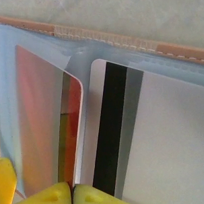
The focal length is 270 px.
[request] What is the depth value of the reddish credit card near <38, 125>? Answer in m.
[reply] 0.131 m.
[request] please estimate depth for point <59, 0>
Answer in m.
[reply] 0.108 m.
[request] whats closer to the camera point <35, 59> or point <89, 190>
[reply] Point <89, 190>.
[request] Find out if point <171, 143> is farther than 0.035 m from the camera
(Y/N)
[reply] Y.
